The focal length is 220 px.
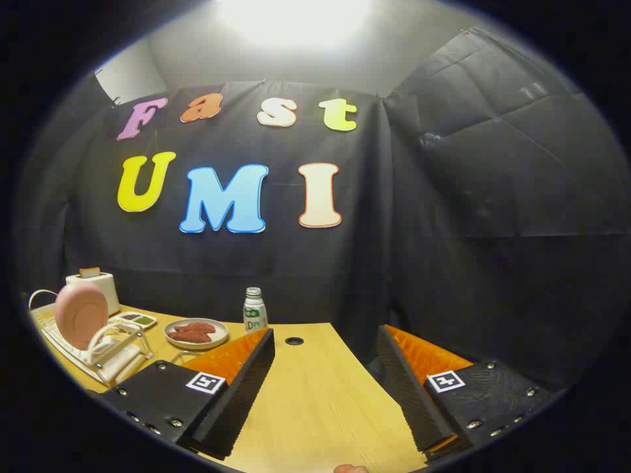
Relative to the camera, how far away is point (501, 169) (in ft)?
1.209

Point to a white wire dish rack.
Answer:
[111, 352]

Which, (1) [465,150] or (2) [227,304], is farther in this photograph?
(2) [227,304]

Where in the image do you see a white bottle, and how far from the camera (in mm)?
[256,311], 480 mm

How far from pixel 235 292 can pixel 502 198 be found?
0.900 metres

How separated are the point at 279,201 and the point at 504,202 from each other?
738 mm

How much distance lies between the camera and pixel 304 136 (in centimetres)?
85.0

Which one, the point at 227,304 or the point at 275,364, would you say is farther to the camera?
the point at 227,304

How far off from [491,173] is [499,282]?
0.325 m

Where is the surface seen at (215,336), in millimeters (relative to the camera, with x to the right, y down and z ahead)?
(-280, 309, 486)

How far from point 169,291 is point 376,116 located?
1.267 m

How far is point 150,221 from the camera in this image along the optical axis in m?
0.675

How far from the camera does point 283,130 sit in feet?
2.747

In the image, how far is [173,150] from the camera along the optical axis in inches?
28.65

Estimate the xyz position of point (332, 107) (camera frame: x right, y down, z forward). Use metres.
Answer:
(0.072, -0.734, 0.882)

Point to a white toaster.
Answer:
(111, 293)

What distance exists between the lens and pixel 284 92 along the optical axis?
2.833 ft

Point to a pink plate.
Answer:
(80, 313)

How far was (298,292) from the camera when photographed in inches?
30.35

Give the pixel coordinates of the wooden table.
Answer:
[319,401]

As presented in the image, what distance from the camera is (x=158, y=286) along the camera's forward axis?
65.3 centimetres
